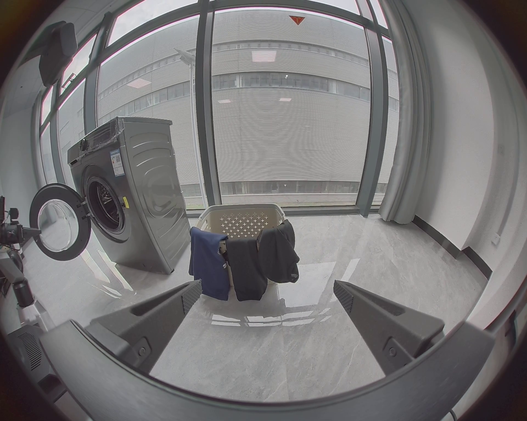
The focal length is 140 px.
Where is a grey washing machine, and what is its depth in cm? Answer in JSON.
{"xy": [132, 186], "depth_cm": 46.0}
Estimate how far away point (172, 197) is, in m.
0.763
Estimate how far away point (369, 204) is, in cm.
122.4
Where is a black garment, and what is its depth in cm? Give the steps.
Pixel: (264, 258)
Edges: (258, 257), (294, 250)
Apparent size = √((294 - 258)² + (257 - 250)²) = 37 px
Real size ≈ 13.7 cm
Depth = focal length × real size / apparent size = 140 × 13.7 / 37 = 51.8 cm
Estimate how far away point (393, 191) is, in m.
1.020
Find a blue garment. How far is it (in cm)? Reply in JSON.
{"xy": [208, 264], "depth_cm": 50.5}
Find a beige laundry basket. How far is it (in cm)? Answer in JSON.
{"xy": [241, 221], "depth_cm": 76.9}
